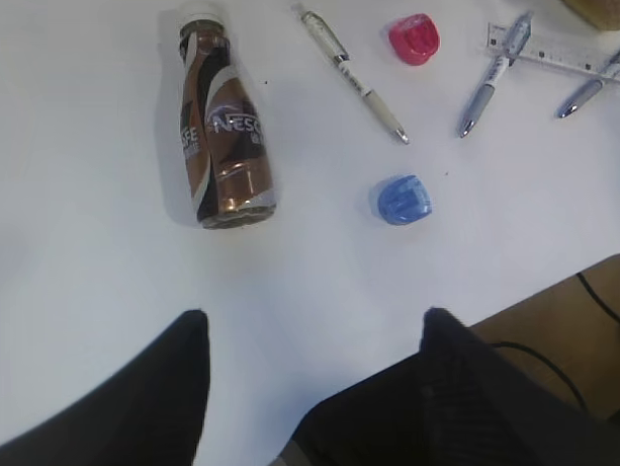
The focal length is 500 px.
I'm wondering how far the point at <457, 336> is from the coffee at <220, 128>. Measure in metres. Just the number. 0.263
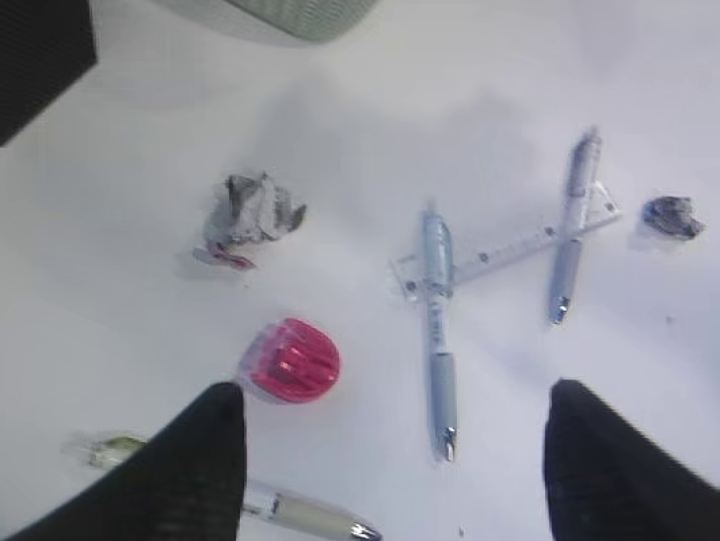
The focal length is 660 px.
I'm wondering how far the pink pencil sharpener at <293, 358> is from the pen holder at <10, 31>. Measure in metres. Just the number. 0.191
